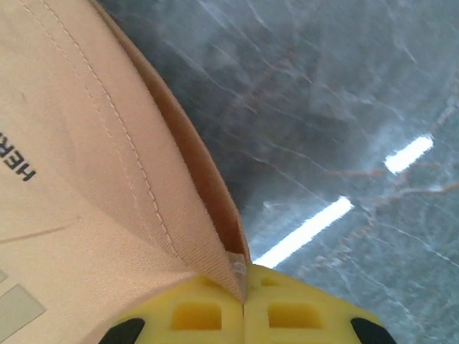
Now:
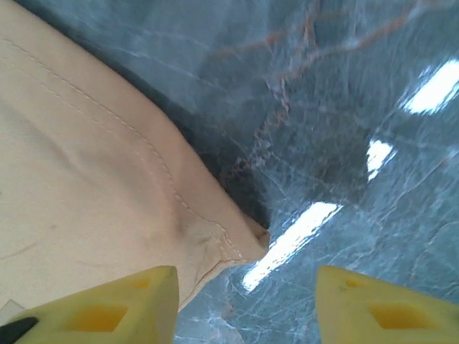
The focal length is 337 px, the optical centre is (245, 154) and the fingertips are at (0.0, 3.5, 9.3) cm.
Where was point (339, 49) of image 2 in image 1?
[425, 190]
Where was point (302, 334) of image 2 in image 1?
out of view
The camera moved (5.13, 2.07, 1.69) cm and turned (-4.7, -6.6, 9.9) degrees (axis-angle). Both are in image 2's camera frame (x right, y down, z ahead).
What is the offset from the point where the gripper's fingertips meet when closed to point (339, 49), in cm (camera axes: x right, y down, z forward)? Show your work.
In image 1: (425, 190)
Lens distortion: small
Corrected for the turn = (425, 190) rotated by (4.7, 6.6, -9.9) degrees = (479, 127)
Disparity in x = 479 - 339 = 140 px
Pixels from centre = 479 - 245 = 234 px
Depth = (focal length * move right - pixels from centre * move ahead) / disparity = (337 * 5.13 - 234 * 1.69) / 140 = (1728.81 - 395.46) / 140 = 1333.35 / 140 = 9.5 cm
Right of the camera = (x - centre x) * depth / focal length = (339 - 245) * 9.5 / 337 = 2.6 cm
Down from the camera = (y - centre y) * depth / focal length = (49 - 154) * 9.5 / 337 = -3.0 cm
Offset = (right, down, depth) - fingertips = (2.6, -3.0, 9.5) - (0.0, 3.5, 9.3) = (2.6, -6.5, 0.2) cm
If I closed now, would that point be between the fingertips? no
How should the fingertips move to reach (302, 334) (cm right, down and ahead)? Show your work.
In image 1: out of view, so can't triangulate
Depth by eye: about 13.7 cm
Right of the camera = (x - centre x) * depth / focal length = (302 - 245) * 13.7 / 337 = 2.3 cm
Down from the camera = (y - centre y) * depth / focal length = (334 - 154) * 13.7 / 337 = 7.3 cm
Offset = (right, down, depth) - fingertips = (2.3, 7.3, 13.7) - (0.0, 3.5, 9.3) = (2.3, 3.8, 4.4) cm
If I closed now, would that point be between the fingertips? no
